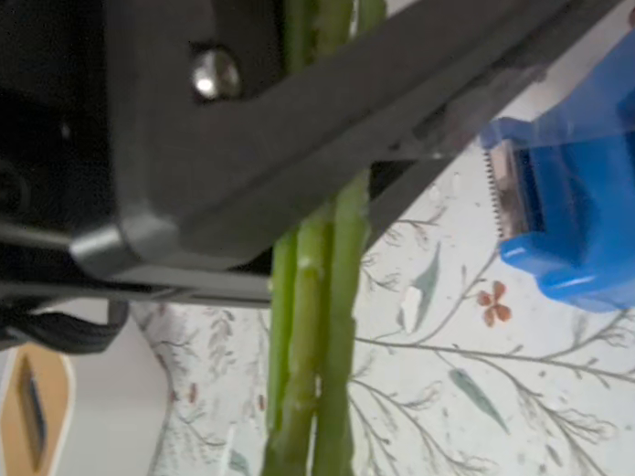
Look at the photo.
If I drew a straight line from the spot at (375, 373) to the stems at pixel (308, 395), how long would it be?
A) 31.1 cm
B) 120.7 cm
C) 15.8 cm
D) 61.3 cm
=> C) 15.8 cm
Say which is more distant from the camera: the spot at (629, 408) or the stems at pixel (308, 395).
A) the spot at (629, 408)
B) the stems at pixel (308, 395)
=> A) the spot at (629, 408)
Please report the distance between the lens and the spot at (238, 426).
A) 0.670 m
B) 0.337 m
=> B) 0.337 m
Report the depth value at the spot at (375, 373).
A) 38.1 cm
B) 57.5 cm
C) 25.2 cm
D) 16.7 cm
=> C) 25.2 cm
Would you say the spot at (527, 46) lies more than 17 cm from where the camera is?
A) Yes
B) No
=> B) No
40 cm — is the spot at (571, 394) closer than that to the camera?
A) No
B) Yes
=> B) Yes
